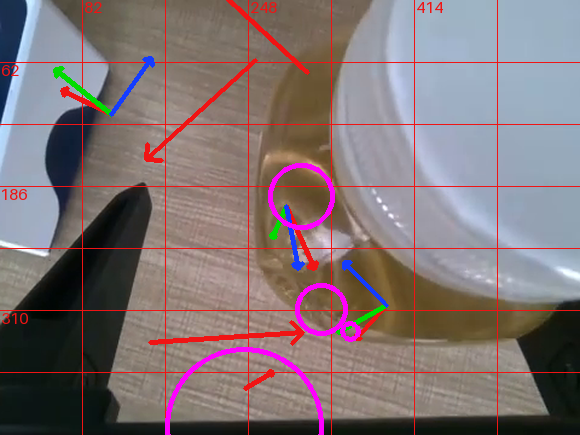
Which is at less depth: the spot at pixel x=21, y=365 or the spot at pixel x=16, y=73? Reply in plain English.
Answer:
Measured from the camera, the closer of the spot at pixel x=21, y=365 and the spot at pixel x=16, y=73 is the spot at pixel x=21, y=365.
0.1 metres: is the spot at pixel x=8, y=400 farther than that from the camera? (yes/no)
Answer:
no
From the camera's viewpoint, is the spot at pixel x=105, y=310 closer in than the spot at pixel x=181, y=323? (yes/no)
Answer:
yes
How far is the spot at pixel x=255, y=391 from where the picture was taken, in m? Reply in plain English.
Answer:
The depth of the spot at pixel x=255, y=391 is 0.197 metres.
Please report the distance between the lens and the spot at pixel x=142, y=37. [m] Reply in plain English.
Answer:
The distance between the lens and the spot at pixel x=142, y=37 is 0.223 metres.
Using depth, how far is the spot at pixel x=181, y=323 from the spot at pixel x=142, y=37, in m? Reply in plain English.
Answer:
The actual distance between the spot at pixel x=181, y=323 and the spot at pixel x=142, y=37 is close to 0.164 metres.
